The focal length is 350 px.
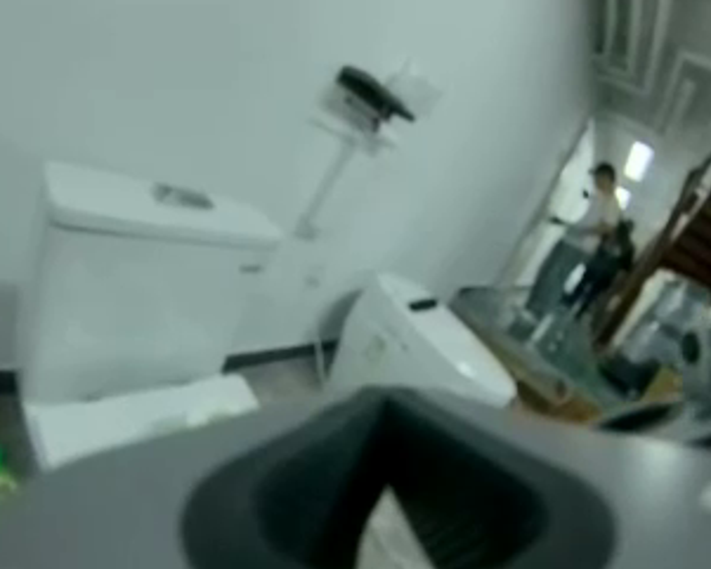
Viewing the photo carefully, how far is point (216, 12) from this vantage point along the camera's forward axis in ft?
1.833

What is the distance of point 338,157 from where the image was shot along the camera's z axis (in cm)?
103.6

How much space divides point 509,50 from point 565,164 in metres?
2.151

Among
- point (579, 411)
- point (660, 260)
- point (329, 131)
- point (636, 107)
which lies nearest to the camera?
point (329, 131)

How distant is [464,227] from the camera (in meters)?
2.058

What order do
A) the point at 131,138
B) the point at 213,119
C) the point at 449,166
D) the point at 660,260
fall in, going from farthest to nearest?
the point at 660,260
the point at 449,166
the point at 213,119
the point at 131,138

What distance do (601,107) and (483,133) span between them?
2.643 meters

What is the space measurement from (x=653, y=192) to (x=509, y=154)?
305.7cm

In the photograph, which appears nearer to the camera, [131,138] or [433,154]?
[131,138]

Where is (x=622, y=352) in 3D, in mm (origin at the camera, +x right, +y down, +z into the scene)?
(2268, 683, 2642)

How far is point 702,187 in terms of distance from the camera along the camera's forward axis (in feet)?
8.642

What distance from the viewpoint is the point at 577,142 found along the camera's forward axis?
114.45 inches

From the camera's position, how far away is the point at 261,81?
0.724 m

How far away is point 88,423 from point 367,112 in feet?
3.291

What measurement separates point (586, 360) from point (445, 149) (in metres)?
2.441

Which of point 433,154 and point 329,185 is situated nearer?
point 329,185

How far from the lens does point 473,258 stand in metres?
2.536

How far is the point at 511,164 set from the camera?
204.0 centimetres

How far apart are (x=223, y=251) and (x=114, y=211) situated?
0.177 meters

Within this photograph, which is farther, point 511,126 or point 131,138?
point 511,126

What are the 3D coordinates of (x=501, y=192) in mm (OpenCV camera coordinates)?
(984, -598, 2202)

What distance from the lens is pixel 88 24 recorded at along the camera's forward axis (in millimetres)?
435

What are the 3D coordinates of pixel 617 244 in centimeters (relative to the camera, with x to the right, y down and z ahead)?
(228.6, -27.1, 264.4)
